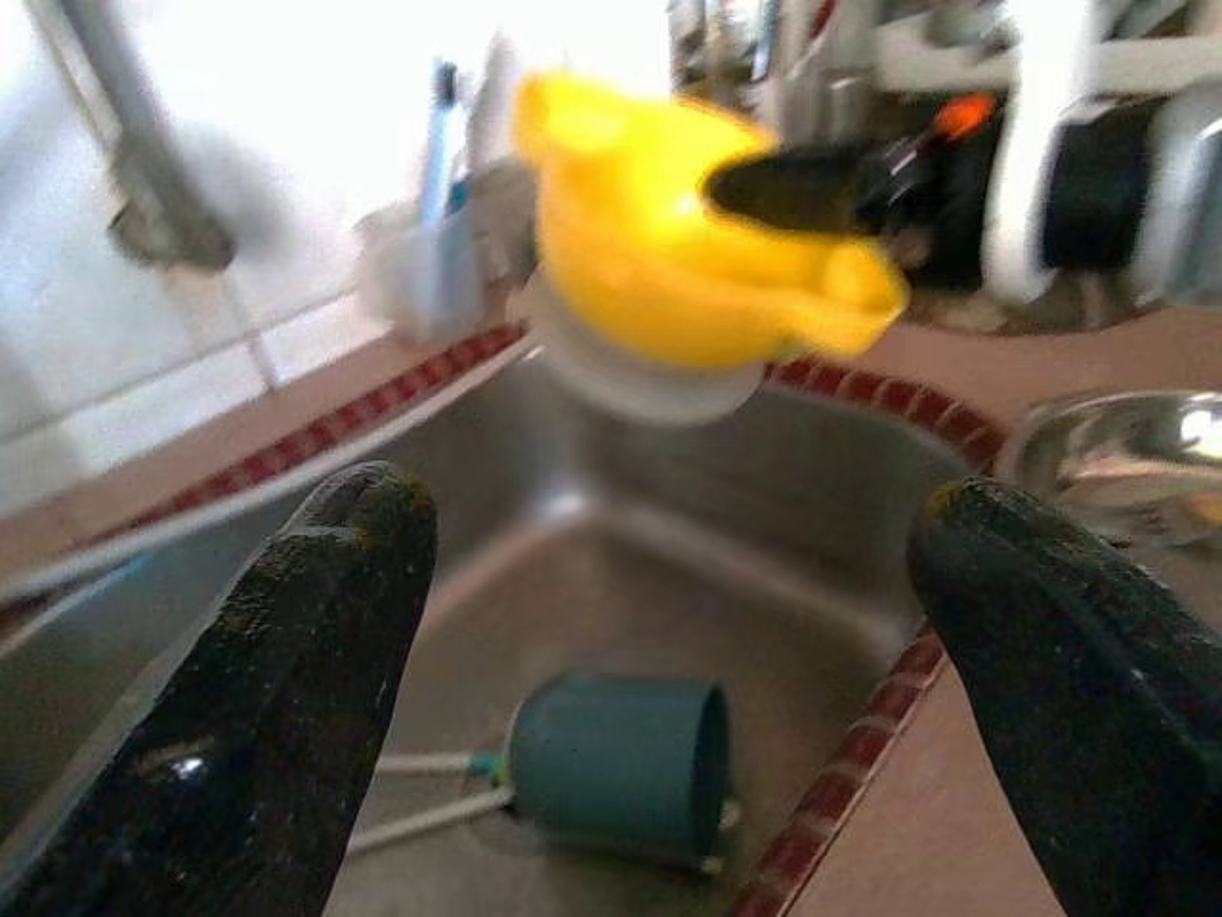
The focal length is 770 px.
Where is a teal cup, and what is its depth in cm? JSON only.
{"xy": [617, 759], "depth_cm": 33.3}
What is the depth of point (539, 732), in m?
0.35
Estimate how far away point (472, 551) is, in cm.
51.0
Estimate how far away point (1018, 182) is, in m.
0.21
